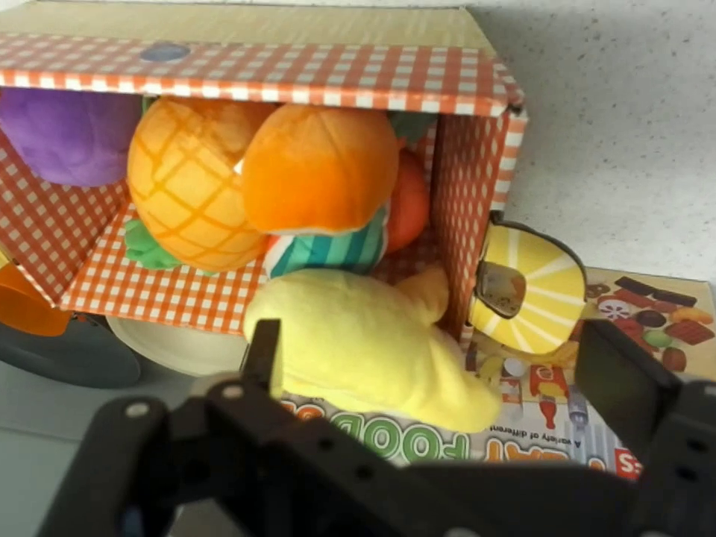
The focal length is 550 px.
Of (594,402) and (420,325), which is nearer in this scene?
(594,402)

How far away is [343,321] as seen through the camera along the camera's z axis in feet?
0.715

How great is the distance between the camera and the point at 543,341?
244mm

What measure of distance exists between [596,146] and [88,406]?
0.604 metres

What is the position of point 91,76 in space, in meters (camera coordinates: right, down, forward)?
(-0.089, -0.064, 0.176)

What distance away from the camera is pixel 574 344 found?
1.089 feet

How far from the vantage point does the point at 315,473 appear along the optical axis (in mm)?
84

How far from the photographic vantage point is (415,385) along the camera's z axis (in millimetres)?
227

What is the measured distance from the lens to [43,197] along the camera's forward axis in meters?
0.282

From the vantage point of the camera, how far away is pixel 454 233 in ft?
0.837

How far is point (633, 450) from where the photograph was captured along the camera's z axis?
137mm

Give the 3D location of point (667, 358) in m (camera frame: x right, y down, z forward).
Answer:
(0.180, 0.053, 0.334)

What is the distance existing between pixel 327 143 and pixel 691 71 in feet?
0.575

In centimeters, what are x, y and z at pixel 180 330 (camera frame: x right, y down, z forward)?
(-17.6, 6.1, 53.3)

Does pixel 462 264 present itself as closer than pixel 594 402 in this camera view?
No

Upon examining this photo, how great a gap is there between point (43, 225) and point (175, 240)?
10.0 cm

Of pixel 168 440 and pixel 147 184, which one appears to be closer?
pixel 168 440

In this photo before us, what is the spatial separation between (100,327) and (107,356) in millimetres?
73

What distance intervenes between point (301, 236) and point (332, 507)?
0.521ft

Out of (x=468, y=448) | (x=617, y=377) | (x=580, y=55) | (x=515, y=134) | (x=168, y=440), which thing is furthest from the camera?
(x=468, y=448)

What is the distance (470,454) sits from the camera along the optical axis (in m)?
0.299

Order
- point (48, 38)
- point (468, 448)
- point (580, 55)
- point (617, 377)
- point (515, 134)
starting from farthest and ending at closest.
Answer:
point (468, 448) > point (580, 55) > point (48, 38) > point (515, 134) > point (617, 377)

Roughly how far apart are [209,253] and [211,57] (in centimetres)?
9.0
